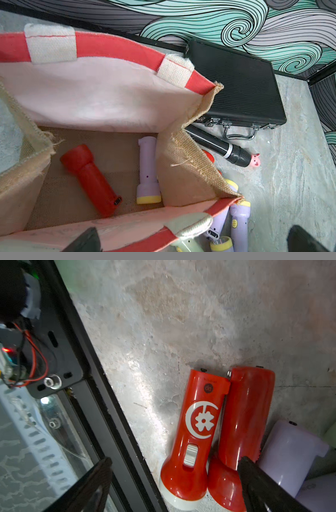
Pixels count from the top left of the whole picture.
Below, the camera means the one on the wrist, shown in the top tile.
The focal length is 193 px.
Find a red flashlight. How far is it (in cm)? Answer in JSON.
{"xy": [89, 180], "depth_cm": 32.1}
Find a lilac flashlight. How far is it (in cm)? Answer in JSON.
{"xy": [148, 173], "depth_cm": 36.6}
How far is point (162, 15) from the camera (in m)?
0.492
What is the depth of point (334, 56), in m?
0.741
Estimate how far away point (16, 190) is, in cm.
17.4
